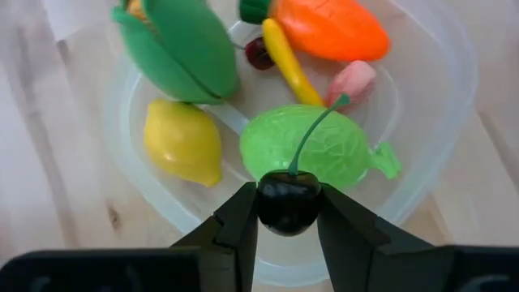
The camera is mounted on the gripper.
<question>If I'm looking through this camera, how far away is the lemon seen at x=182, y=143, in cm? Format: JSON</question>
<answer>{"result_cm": 16.9}</answer>
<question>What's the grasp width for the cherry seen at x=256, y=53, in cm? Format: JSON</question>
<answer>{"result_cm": 1.5}</answer>
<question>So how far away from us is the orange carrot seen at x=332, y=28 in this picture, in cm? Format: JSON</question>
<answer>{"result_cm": 16.4}</answer>
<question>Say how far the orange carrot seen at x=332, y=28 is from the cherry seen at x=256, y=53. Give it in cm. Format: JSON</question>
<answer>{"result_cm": 5.2}</answer>
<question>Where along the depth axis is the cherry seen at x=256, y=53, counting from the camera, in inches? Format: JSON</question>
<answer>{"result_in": 7.1}</answer>
